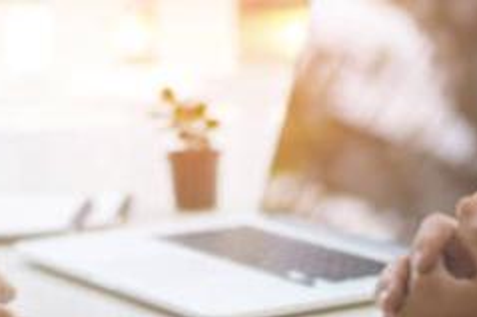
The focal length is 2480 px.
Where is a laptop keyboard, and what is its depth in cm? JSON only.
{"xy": [280, 256], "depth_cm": 183.9}
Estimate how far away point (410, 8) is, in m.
1.85
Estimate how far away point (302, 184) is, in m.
1.97
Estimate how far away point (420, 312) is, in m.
1.38
